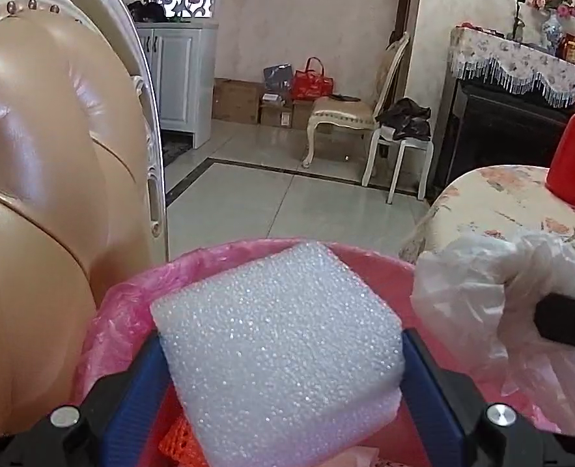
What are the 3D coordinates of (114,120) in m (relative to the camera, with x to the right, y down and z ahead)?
(-0.135, -0.088, 0.286)

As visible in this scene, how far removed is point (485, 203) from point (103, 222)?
1.675ft

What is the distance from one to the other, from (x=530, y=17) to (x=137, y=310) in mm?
2995

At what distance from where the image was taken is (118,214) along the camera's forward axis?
0.834ft

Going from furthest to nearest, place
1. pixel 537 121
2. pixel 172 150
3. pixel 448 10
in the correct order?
pixel 172 150 > pixel 448 10 > pixel 537 121

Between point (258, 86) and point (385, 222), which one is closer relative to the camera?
point (385, 222)

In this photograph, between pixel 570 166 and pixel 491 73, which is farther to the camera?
pixel 491 73

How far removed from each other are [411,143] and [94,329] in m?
2.385

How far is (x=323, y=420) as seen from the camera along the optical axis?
97 millimetres

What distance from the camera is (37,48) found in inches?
7.51

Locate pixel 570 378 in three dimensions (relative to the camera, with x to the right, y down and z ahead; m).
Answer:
(0.123, 0.063, 0.134)

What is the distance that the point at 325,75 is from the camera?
3.813m

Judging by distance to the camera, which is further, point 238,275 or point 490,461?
point 238,275

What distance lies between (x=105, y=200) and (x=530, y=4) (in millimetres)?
2950

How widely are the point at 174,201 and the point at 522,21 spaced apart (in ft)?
8.453

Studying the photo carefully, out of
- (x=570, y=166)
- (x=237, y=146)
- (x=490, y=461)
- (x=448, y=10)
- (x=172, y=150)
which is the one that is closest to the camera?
(x=490, y=461)

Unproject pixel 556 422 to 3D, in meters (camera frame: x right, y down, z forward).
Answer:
(0.123, 0.086, 0.138)

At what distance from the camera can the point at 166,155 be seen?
2793 millimetres

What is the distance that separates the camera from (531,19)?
2096 millimetres

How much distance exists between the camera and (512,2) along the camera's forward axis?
2.108m

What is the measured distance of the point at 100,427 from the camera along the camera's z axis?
0.230 ft

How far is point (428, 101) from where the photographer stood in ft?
8.304

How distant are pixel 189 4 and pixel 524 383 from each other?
11.076 feet
